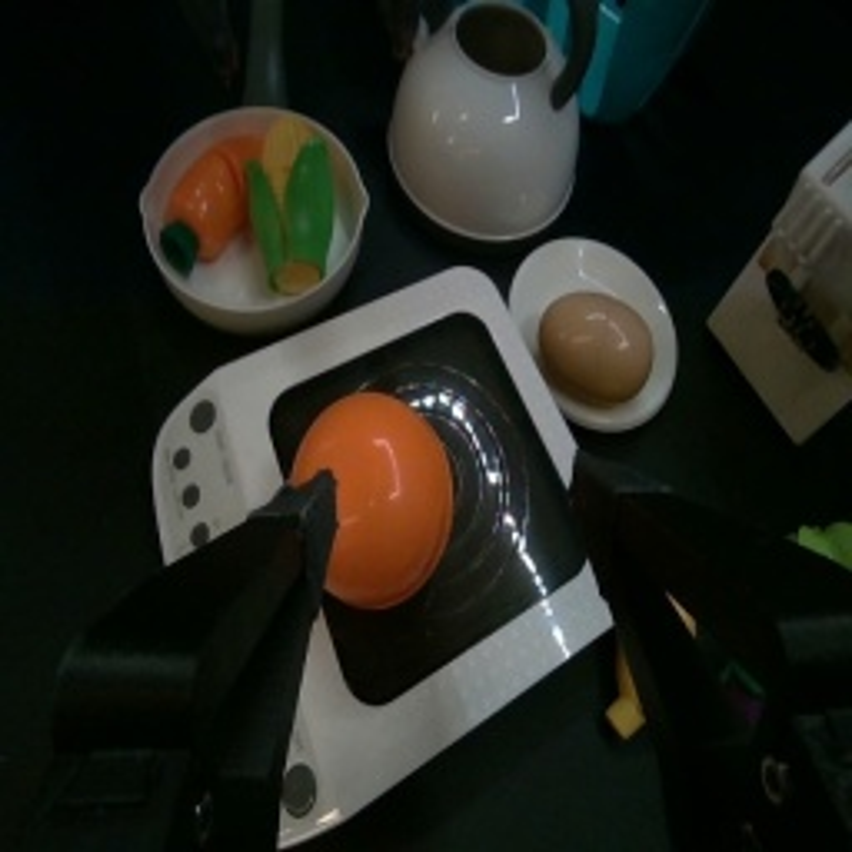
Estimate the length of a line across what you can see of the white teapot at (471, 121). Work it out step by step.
Actual size ≈ 12.0 cm
Edges: (391, 121), (577, 121)
Apparent size = 577 - 391 = 186 px
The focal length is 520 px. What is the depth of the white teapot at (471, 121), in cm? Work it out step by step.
Depth = focal length × actual size / apparent size = 520 × 12.0 / 186 = 33.5 cm
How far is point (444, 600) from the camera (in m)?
0.226
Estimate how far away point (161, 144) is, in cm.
36.1
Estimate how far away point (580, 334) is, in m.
0.282
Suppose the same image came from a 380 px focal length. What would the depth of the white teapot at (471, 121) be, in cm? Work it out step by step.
Depth = focal length × actual size / apparent size = 380 × 12.0 / 186 = 24.5 cm
